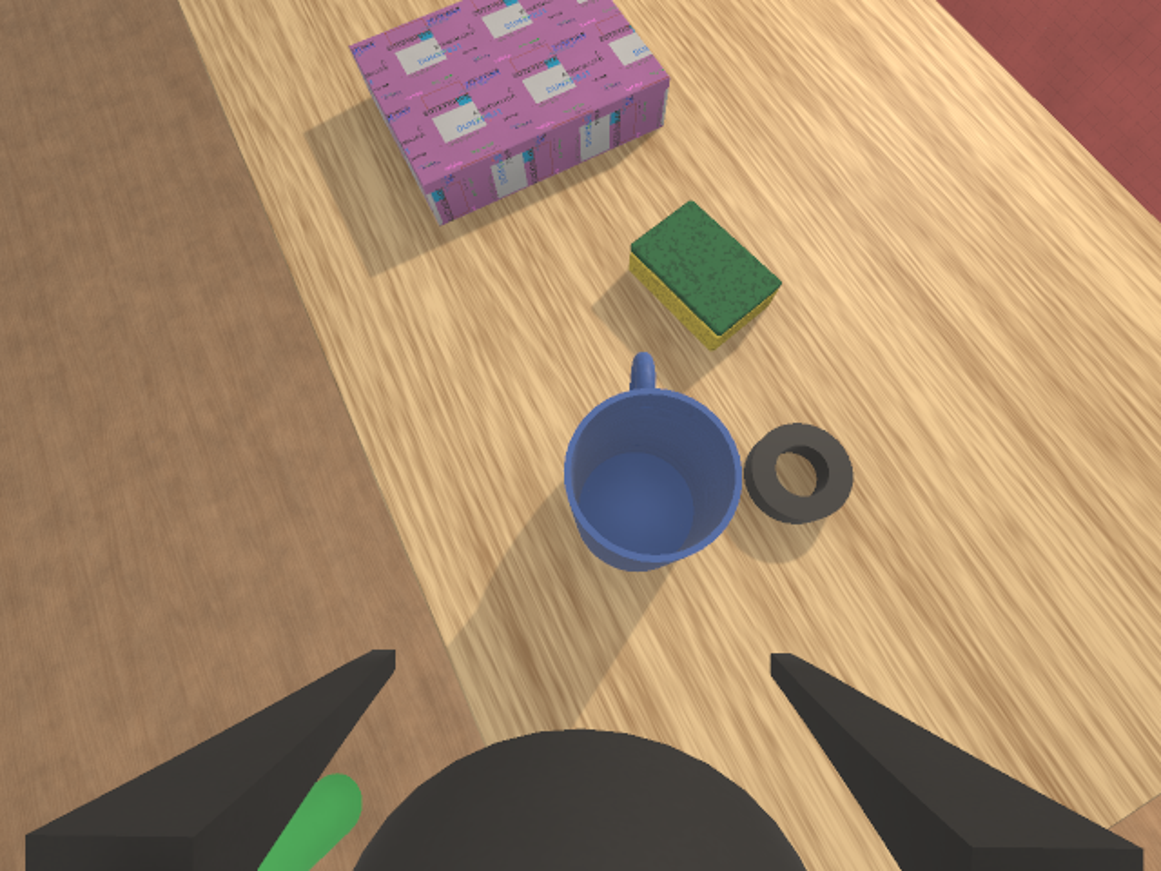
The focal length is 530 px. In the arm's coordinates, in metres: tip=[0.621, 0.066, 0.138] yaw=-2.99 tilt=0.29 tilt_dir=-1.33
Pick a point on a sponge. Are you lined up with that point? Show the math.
Sponge: pixel (702, 274)
Spot straight below the gripper: (590, 623)
Error right in the image: about 0.073 m
Error up in the image: about 0.220 m
Image right, in the arm's axes = (cos(yaw), sin(yaw)) = (cos(-2.99), sin(-2.99)) = (-0.989, -0.151)
Image up, in the arm's axes = (-sin(yaw), cos(yaw)) = (0.151, -0.989)
Move = error right * image right + error up * image up = 0.073 * (-0.989, -0.151) + 0.220 * (0.151, -0.989) = (-0.039, -0.229) m
Target = tip + move = (0.621, 0.066) + (-0.039, -0.229) = (0.582, -0.163) m
Length of the move = sqrt((-0.039)^2 + (-0.229)^2) = 0.232 m
Lined up (within 0.02 m)? 0.232 >= 0.02, so no
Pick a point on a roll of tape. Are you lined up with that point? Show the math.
Roll of tape: pixel (822, 463)
Spot straight below the gripper: (590, 623)
Error right in the image: about 0.143 m
Error up in the image: about 0.096 m
Image right, in the arm's axes = (cos(yaw), sin(yaw)) = (cos(-2.99), sin(-2.99)) = (-0.989, -0.151)
Image up, in the arm's axes = (-sin(yaw), cos(yaw)) = (0.151, -0.989)
Move = error right * image right + error up * image up = 0.143 * (-0.989, -0.151) + 0.096 * (0.151, -0.989) = (-0.127, -0.117) m
Target = tip + move = (0.621, 0.066) + (-0.127, -0.117) = (0.494, -0.051) m
Length of the move = sqrt((-0.127)^2 + (-0.117)^2) = 0.173 m
Lined up (within 0.02 m)? 0.173 >= 0.02, so no
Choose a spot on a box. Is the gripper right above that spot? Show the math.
Box: pixel (510, 93)
Spot straight below the gripper: (590, 623)
Error right in the image: about -0.060 m
Error up in the image: about 0.362 m
Image right, in the arm's axes = (cos(yaw), sin(yaw)) = (cos(-2.99), sin(-2.99)) = (-0.989, -0.151)
Image up, in the arm's axes = (-sin(yaw), cos(yaw)) = (0.151, -0.989)
Move = error right * image right + error up * image up = -0.060 * (-0.989, -0.151) + 0.362 * (0.151, -0.989) = (0.114, -0.349) m
Target = tip + move = (0.621, 0.066) + (0.114, -0.349) = (0.735, -0.283) m
Length of the move = sqrt(0.114^2 + (-0.349)^2) = 0.367 m
Lined up (within 0.02 m)? 0.367 >= 0.02, so no
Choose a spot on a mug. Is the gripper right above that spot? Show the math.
Mug: pixel (650, 476)
Spot straight below the gripper: (590, 623)
Error right in the image: about 0.037 m
Error up in the image: about 0.090 m
Image right, in the arm's axes = (cos(yaw), sin(yaw)) = (cos(-2.99), sin(-2.99)) = (-0.989, -0.151)
Image up, in the arm's axes = (-sin(yaw), cos(yaw)) = (0.151, -0.989)
Move = error right * image right + error up * image up = 0.037 * (-0.989, -0.151) + 0.090 * (0.151, -0.989) = (-0.023, -0.095) m
Target = tip + move = (0.621, 0.066) + (-0.023, -0.095) = (0.598, -0.029) m
Length of the move = sqrt((-0.023)^2 + (-0.095)^2) = 0.098 m
Lined up (within 0.02 m)? 0.098 >= 0.02, so no
